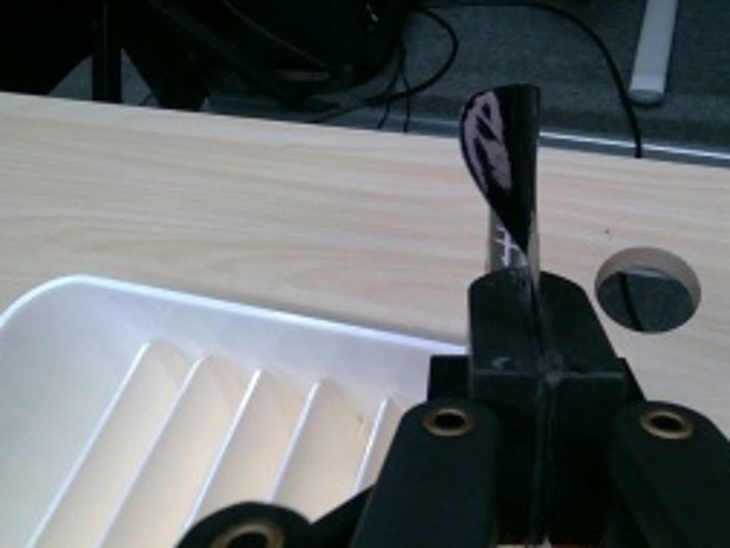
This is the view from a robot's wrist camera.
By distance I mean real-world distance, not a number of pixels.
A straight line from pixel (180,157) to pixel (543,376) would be 0.381 meters long.
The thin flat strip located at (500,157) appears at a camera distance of 0.101 meters.
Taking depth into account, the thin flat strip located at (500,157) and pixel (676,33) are 1.440 meters apart.
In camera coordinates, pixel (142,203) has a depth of 0.405 meters.
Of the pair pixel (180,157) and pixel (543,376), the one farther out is pixel (180,157).
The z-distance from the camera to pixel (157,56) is 1.404 meters.
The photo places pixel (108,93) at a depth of 1.300 meters.
